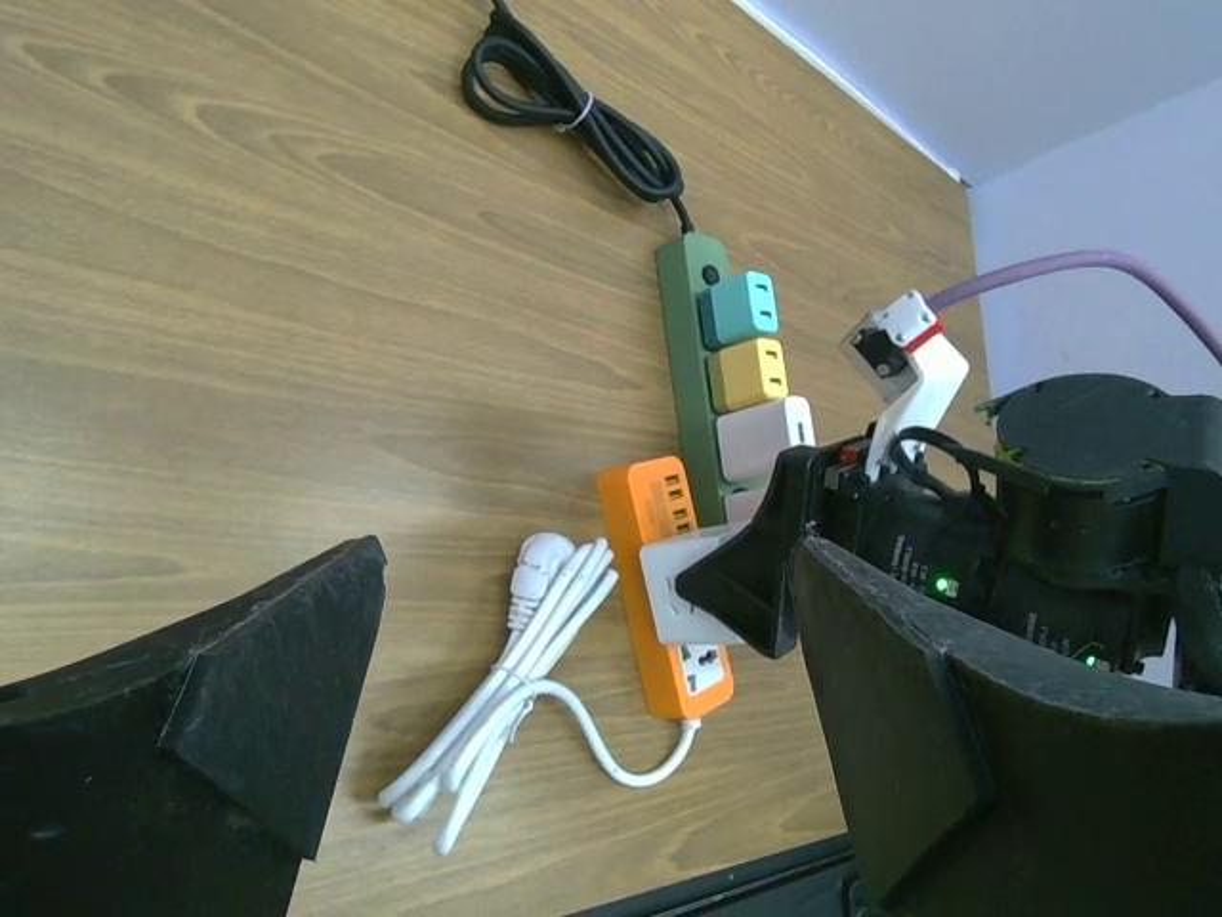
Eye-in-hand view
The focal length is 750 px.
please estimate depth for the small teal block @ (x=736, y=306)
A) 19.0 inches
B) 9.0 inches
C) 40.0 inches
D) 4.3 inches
A)
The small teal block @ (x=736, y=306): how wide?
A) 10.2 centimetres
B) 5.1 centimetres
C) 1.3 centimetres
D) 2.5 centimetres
B)
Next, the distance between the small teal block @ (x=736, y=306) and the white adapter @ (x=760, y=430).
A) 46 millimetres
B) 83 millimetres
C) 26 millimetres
B)
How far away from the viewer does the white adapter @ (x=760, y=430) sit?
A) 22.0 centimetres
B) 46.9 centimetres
B)
